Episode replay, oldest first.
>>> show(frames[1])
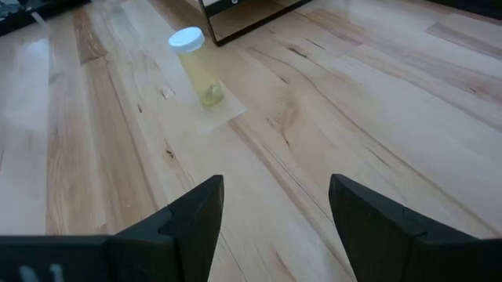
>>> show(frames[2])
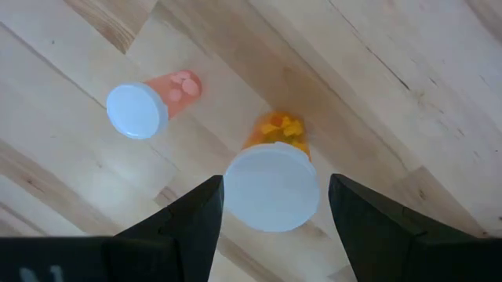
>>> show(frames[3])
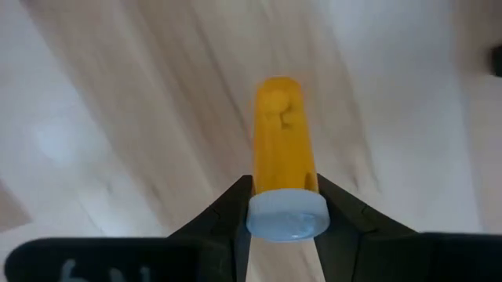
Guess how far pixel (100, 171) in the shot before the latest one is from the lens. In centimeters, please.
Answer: About 21.2 centimetres.
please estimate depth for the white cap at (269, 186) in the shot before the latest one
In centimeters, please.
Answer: About 11.4 centimetres.
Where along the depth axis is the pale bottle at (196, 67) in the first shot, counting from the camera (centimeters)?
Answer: About 20.2 centimetres.
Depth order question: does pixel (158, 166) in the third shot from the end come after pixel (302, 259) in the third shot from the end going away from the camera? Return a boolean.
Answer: True
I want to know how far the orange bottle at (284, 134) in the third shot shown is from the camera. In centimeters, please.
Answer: About 9.1 centimetres.
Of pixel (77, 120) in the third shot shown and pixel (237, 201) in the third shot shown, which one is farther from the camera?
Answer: Pixel (77, 120) in the third shot shown.
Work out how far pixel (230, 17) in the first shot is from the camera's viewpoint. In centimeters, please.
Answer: About 33.2 centimetres.
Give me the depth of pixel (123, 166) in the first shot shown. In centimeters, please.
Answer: About 20.7 centimetres.
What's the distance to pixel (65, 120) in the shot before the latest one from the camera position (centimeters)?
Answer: About 19.6 centimetres.
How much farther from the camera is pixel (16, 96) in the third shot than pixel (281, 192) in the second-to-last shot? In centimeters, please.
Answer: 2.1 centimetres.
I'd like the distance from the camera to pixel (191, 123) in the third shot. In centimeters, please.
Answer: About 13.0 centimetres.
